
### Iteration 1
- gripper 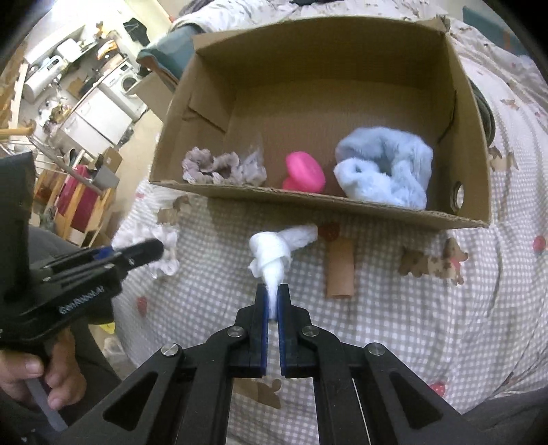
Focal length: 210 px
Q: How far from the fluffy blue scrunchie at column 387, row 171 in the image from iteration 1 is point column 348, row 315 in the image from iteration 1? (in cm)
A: 11.9 centimetres
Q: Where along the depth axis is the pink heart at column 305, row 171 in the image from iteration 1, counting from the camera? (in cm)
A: 17.8 centimetres

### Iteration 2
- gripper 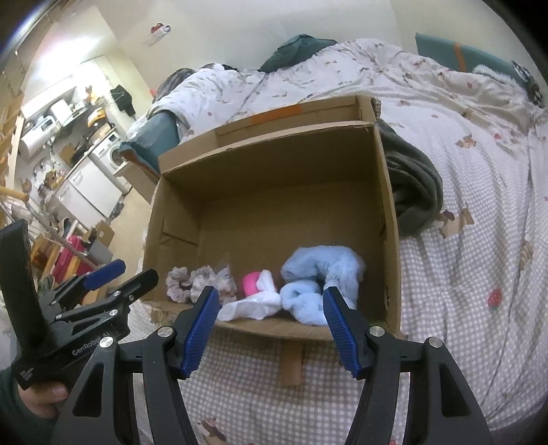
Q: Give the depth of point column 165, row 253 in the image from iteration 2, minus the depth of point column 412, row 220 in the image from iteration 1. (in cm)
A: 13.6 centimetres
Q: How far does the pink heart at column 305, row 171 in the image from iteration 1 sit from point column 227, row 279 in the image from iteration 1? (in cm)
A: 12.2 centimetres

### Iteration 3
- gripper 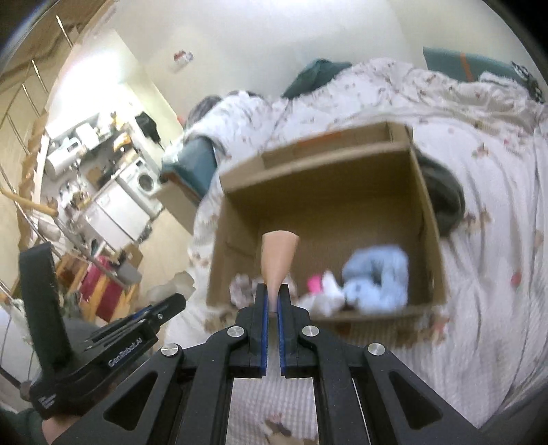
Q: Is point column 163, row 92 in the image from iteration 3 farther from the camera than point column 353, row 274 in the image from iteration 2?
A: yes
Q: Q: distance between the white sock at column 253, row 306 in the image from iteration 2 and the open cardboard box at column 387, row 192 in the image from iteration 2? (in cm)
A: 15.2 centimetres
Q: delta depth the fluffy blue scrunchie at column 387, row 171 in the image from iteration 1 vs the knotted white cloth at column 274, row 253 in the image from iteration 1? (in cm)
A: 2.5 centimetres
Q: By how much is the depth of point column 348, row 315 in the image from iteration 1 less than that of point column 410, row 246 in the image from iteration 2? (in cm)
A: 8.0 centimetres
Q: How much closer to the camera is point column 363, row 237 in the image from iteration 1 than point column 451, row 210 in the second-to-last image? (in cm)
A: 3.4 centimetres
